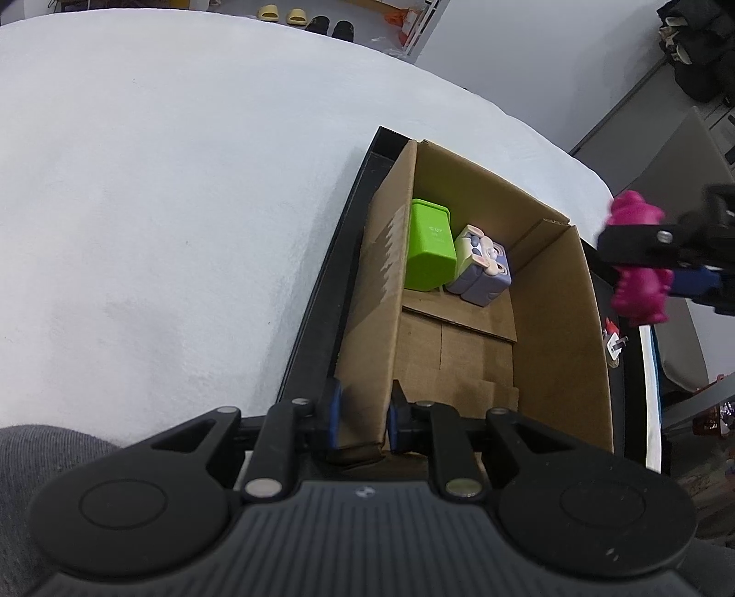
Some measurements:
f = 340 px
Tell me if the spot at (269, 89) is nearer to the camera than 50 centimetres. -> yes
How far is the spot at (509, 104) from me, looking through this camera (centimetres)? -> 125.5
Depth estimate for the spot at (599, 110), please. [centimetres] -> 110.8
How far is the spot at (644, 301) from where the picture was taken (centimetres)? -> 11.1
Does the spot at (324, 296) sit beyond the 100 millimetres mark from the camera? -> yes
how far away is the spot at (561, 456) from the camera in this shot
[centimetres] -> 6.3
